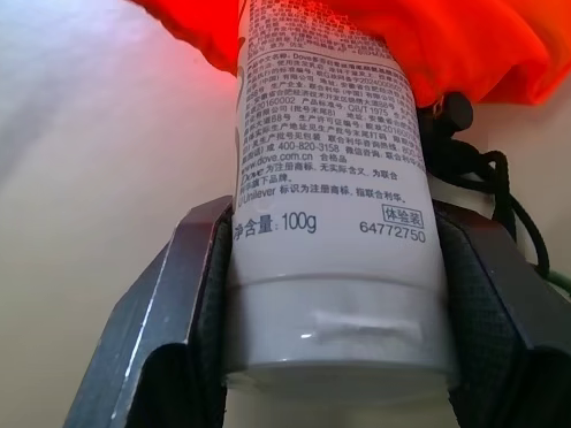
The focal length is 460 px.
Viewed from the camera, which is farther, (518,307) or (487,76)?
(487,76)

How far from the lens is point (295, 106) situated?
8.6 cm

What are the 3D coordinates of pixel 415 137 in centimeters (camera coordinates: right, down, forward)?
(2.7, -1.6, 9.5)

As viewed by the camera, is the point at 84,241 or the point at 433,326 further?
the point at 84,241

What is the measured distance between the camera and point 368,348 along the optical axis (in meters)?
0.065

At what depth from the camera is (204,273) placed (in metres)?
0.068

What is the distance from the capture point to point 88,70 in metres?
0.157

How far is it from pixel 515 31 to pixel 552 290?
2.70 inches

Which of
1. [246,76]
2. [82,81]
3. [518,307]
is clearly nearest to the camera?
[518,307]

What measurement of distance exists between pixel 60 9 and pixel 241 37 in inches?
4.26

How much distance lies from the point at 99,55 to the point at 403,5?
0.113 metres

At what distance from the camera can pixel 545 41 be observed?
0.376ft

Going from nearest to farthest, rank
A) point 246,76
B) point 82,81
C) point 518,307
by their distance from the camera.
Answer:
point 518,307 < point 246,76 < point 82,81

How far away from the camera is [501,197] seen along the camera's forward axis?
11.7 centimetres

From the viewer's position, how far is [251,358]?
6.5cm

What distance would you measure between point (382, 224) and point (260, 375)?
30 mm

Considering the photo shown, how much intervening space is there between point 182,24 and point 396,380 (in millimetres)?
108

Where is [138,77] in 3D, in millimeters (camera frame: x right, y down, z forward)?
(-51, -47, 155)

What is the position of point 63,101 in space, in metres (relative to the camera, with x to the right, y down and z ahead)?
(-0.075, -0.038, 0.150)

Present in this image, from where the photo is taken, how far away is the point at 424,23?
9.9 cm

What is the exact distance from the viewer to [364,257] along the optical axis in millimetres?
70

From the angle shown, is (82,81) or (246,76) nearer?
(246,76)

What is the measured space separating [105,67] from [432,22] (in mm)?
114
